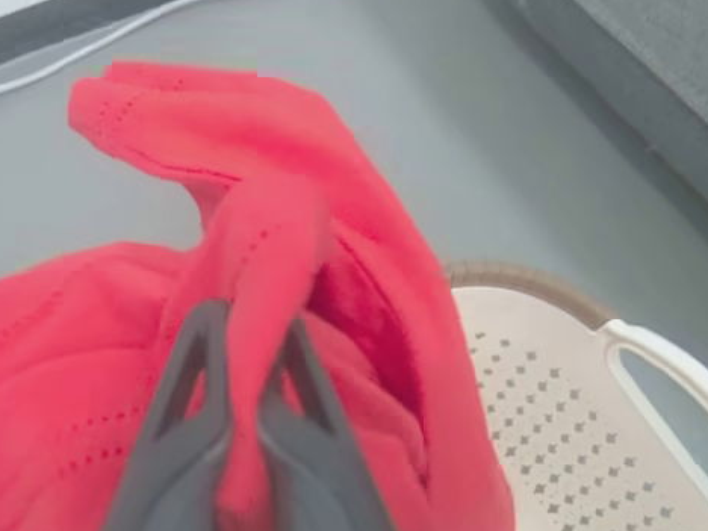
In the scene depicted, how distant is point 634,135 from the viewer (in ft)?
1.936

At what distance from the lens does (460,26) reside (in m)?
0.642

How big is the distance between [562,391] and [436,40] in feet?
1.194

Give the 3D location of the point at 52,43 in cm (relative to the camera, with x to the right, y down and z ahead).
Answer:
(-25.6, -19.1, 59.9)

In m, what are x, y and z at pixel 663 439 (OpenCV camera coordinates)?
(0.132, 0.075, 0.331)

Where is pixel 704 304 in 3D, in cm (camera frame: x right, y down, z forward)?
(23.6, 2.7, 52.4)

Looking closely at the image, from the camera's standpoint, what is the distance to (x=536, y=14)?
1.850ft

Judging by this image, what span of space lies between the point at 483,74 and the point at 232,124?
511 mm

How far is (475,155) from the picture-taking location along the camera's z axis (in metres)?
0.575

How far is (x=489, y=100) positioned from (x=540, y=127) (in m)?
0.046

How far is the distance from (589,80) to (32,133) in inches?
16.76

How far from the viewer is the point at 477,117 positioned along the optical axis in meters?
0.594

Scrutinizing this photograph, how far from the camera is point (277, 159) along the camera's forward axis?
0.453 feet

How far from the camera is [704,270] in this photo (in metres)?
0.538

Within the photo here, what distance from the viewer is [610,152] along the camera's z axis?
1.916 ft

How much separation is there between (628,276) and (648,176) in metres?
0.088

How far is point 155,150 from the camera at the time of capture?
0.466 ft
